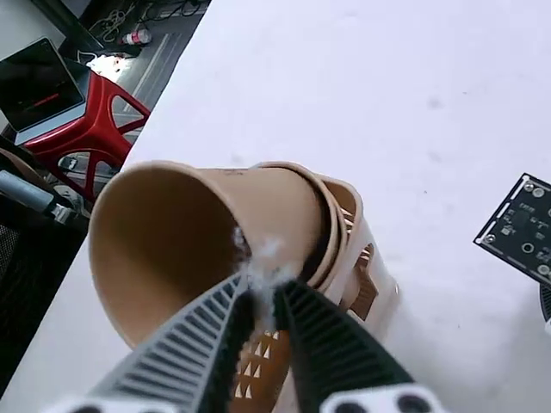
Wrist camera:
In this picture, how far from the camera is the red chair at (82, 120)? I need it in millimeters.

1139 mm or so.

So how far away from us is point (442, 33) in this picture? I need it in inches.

It's 16.3 in away.

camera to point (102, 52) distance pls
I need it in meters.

Its depth is about 2.147 m.

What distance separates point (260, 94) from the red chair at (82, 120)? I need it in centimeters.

It's about 86.8 cm.

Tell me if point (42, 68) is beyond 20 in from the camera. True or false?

true

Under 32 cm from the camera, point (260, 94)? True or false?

false

